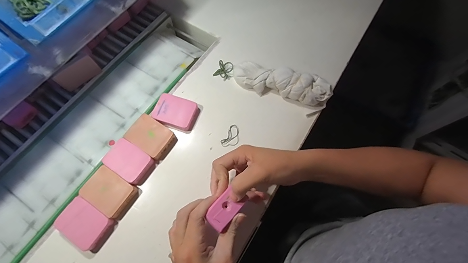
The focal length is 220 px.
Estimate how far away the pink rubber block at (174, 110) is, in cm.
40.0
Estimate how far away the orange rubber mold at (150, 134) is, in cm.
38.1
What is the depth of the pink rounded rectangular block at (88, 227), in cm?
32.6
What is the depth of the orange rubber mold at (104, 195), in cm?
34.6
